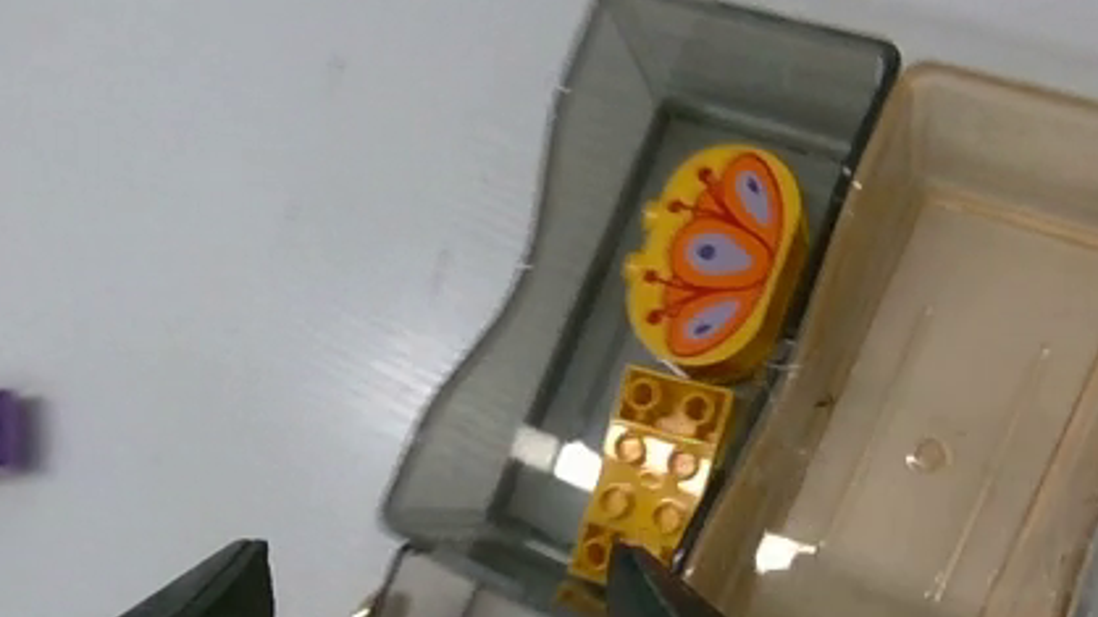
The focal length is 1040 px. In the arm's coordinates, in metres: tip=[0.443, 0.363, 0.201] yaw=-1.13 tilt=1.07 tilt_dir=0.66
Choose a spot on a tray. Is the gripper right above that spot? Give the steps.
Tray: at (1038, 248)
Where the gripper would land: (677, 583)
Offset right in the image ~ 0.104 m
Offset up in the image ~ 0.092 m
Image right, in the arm's axes = (cos(yaw), sin(yaw)) = (cos(-1.13), sin(-1.13)) = (0.427, -0.904)
Image up, in the arm's axes = (-sin(yaw), cos(yaw)) = (0.904, 0.427)
Move = offset right * image right + offset up * image up = 0.104 * (0.427, -0.904) + 0.092 * (0.904, 0.427) = (0.128, -0.055) m
New position = tip + move = (0.443, 0.363) + (0.128, -0.055) = (0.571, 0.308) m
Length of the move = sqrt(0.128**2 + (-0.055)**2) = 0.139 m
Lined up (within 0.02 m)? 0.139 >= 0.02, so no
